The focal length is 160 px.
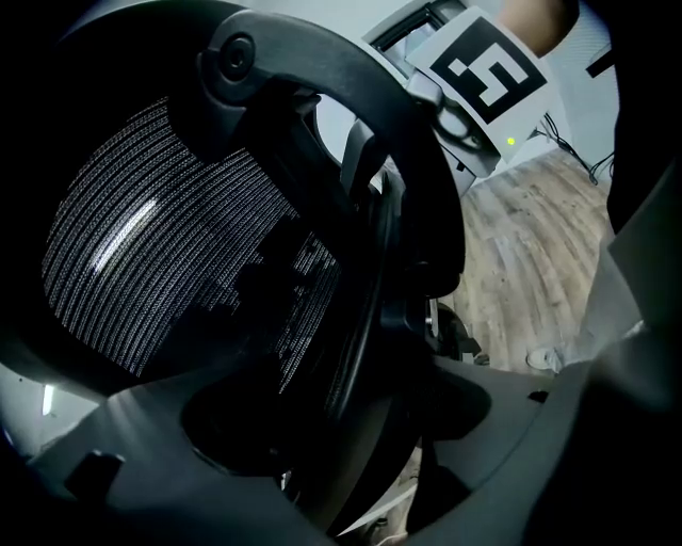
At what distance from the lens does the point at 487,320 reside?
0.70 m

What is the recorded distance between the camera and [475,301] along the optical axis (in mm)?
819
